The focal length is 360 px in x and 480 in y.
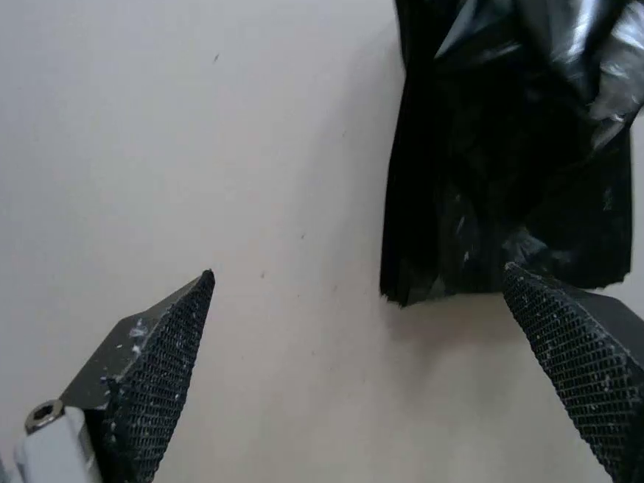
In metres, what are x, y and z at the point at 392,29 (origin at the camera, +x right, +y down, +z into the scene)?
(0.100, -0.225, 0.505)

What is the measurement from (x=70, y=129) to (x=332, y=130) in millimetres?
372

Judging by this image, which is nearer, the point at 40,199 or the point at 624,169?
the point at 624,169

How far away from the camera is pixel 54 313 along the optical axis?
21.30 inches

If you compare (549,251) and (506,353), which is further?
(506,353)

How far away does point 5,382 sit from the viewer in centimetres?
54.9

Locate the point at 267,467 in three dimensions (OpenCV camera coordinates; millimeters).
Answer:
(-88, 275, 579)

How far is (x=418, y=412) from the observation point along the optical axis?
0.576 metres

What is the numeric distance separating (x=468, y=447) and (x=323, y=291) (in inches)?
12.35

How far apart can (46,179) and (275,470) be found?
477mm

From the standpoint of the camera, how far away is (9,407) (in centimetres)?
55.4

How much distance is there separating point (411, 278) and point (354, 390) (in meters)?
0.186

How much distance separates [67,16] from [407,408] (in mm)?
656

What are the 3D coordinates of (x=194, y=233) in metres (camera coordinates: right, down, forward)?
(-0.188, -0.009, 0.534)

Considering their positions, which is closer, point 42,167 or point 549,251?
point 549,251

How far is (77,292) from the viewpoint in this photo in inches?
21.22

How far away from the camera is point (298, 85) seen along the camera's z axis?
0.512 m

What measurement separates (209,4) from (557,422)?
2.387 feet

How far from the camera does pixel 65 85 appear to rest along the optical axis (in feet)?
1.647

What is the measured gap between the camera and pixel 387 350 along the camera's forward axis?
0.564 metres

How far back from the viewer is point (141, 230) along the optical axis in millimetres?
531
